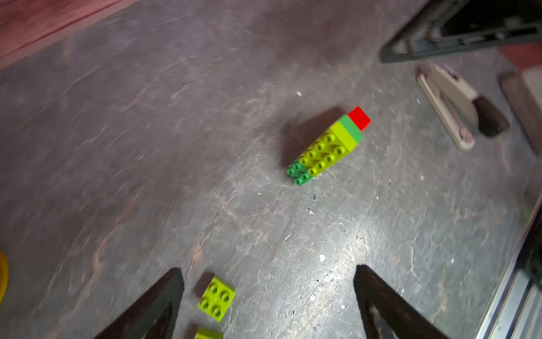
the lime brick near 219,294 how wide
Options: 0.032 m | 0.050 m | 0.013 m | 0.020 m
0.032 m

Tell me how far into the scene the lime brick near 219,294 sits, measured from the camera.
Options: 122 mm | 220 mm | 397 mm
220 mm

